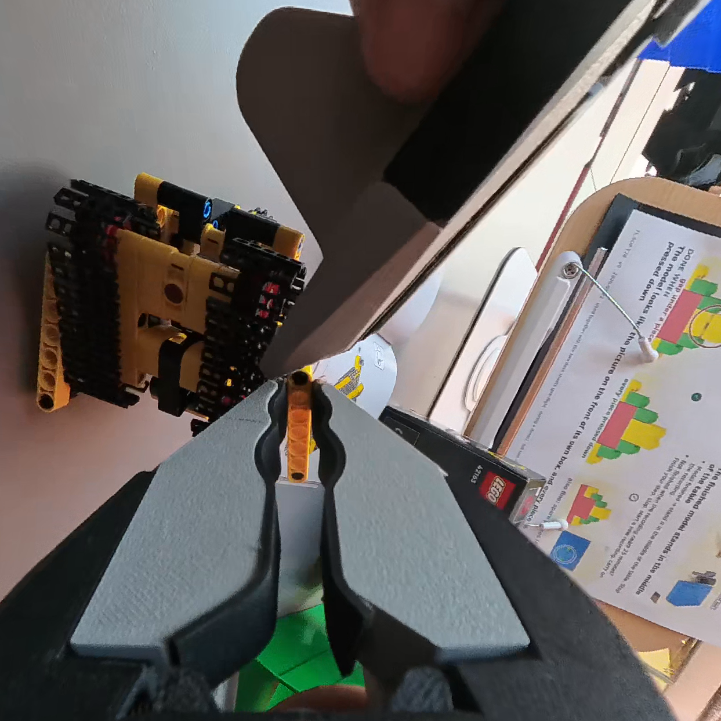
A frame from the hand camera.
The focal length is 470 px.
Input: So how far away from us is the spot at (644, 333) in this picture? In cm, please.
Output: roughly 38.3cm
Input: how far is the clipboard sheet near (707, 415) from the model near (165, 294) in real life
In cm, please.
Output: roughly 40.2cm
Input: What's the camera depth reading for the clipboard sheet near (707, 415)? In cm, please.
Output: roughly 38.2cm
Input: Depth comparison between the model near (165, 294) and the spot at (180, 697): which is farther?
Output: the model near (165, 294)
